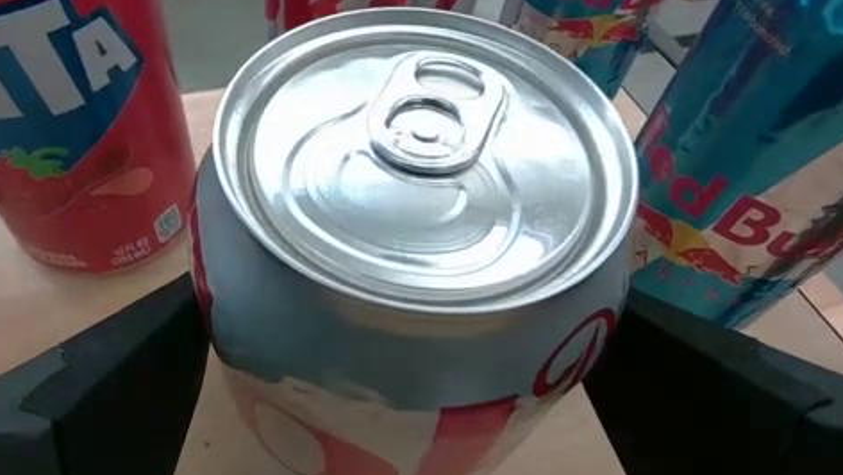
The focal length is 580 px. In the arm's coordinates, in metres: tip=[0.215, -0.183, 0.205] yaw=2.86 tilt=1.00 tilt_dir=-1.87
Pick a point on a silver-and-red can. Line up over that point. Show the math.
Silver-and-red can: at (415, 243)
Going straight down, the gripper lands at: (407, 305)
Offset right in the image: about -0.004 m
Offset up in the image: about -0.011 m (as if seen from straight overhead; perspective puts the point's pixel above the landing spot)
Image right, in the arm's axes = (cos(yaw), sin(yaw)) = (cos(2.86), sin(2.86)) = (-0.961, 0.278)
Image up, in the arm's axes = (-sin(yaw), cos(yaw)) = (-0.278, -0.961)
Move = offset right * image right + offset up * image up = -0.004 * (-0.961, 0.278) + (-0.011) * (-0.278, -0.961) = (0.007, 0.009) m
New position = tip + move = (0.215, -0.183) + (0.007, 0.009) = (0.222, -0.174) m
Distance to move = sqrt(0.007^2 + 0.009^2) = 0.011 m
Lined up before the move (within 0.02 m)? 0.011 < 0.02, so yes
